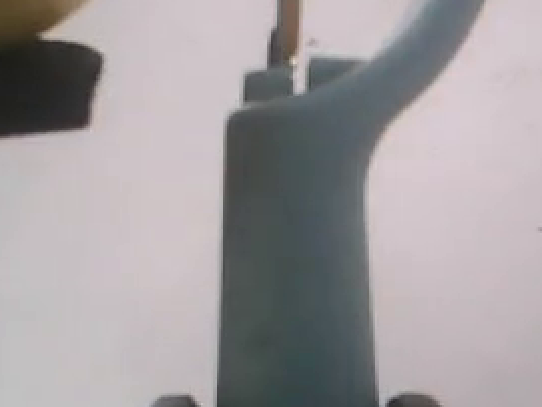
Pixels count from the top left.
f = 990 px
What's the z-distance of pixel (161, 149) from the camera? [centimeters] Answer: 30.4
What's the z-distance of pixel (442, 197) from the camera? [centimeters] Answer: 26.0
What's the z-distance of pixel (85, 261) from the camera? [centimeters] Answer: 30.7
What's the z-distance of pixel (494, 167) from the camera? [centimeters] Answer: 25.6
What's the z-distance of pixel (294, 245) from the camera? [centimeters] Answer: 10.9
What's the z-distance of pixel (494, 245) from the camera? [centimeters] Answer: 25.1
